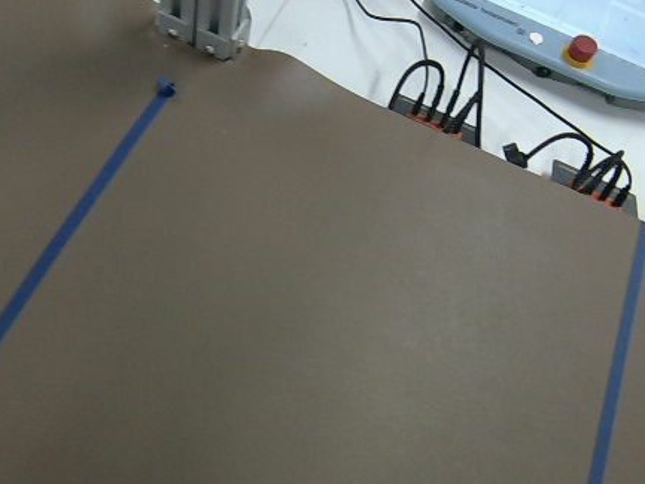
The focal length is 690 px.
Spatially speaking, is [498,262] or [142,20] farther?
[142,20]

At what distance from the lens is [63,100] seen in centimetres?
52.4

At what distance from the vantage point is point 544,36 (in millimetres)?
780

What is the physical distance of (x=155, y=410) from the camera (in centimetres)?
42.3

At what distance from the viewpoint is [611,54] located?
786mm

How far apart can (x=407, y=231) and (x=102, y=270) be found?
0.732 feet

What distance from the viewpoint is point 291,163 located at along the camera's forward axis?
0.535 m

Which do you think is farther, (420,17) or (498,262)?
(420,17)

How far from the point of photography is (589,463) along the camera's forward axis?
460 mm

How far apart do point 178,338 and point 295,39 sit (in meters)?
0.411

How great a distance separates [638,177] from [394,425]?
0.455 m

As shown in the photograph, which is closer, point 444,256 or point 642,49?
point 444,256

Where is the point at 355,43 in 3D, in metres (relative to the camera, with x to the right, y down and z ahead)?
(0.035, -0.214, 0.758)

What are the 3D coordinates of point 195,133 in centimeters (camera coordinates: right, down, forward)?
(-9.7, -8.3, 53.2)

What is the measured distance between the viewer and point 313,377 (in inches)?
17.84

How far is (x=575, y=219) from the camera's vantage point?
0.562m

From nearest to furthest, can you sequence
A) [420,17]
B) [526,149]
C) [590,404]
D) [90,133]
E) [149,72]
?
[590,404] → [90,133] → [149,72] → [526,149] → [420,17]

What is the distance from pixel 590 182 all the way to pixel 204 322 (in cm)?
41.2

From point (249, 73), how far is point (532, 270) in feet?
0.902

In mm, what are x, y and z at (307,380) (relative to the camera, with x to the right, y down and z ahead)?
(-10, 92, 451)

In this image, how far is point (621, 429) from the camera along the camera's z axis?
0.477 m

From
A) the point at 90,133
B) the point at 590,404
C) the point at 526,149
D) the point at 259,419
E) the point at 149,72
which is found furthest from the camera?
the point at 526,149

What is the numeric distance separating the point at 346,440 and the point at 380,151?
236mm
